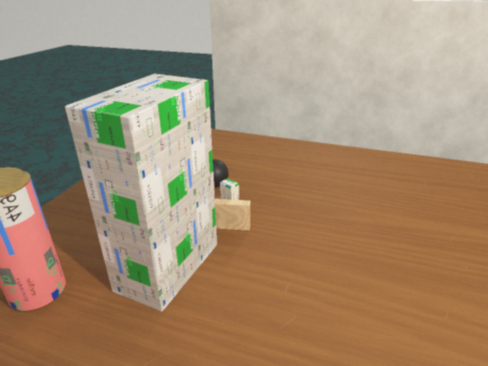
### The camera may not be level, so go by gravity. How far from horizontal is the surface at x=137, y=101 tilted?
0°

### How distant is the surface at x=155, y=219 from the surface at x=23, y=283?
14.3 cm

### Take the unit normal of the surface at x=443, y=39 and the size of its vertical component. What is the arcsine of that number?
0°

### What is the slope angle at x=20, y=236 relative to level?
90°

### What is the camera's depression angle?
30°

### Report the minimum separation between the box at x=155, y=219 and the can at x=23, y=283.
4.9 cm

